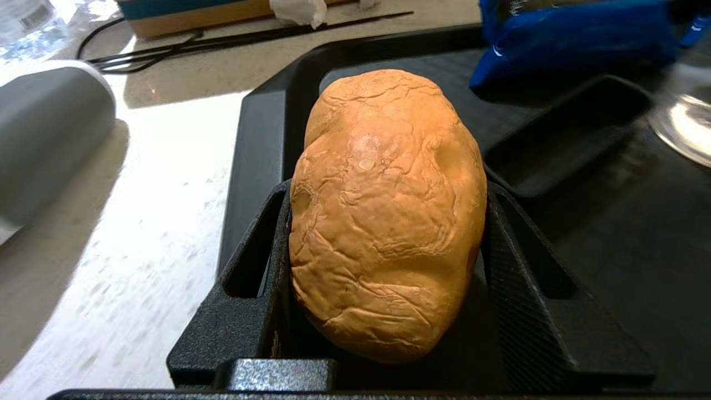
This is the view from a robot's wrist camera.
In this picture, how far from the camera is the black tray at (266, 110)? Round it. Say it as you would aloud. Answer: nineteen centimetres
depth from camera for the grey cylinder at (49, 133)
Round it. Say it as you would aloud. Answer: nineteen centimetres
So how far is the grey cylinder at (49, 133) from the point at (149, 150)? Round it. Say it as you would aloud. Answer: five centimetres
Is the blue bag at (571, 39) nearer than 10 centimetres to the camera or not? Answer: no
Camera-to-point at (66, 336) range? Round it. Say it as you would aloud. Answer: sixteen centimetres
